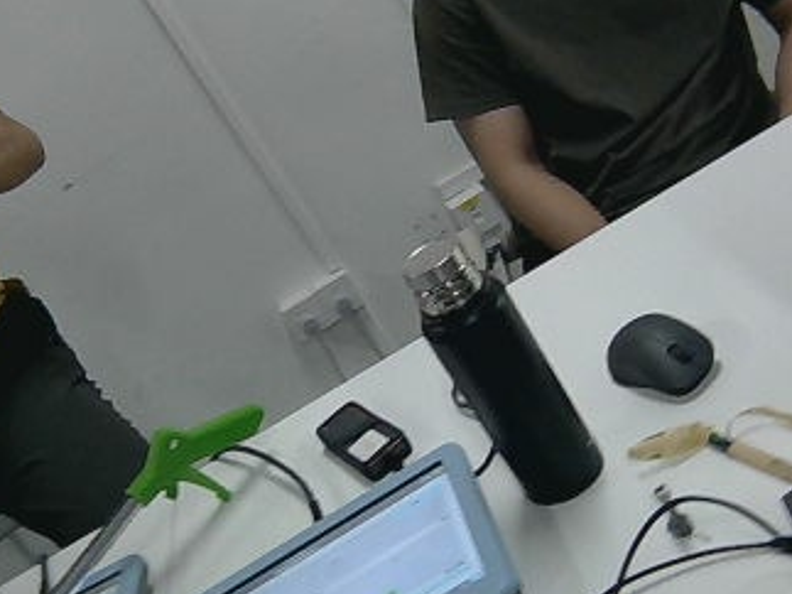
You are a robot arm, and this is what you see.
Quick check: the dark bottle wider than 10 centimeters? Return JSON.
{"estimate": false}
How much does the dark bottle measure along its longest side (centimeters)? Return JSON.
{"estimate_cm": 23.1}
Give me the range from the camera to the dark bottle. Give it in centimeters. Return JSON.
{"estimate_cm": 81.6}
